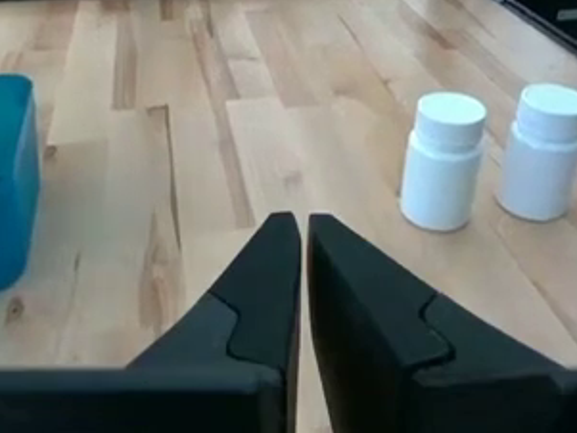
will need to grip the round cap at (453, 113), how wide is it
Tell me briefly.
About 0.034 m across.
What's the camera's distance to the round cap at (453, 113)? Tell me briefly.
Somewhere near 0.325 m.
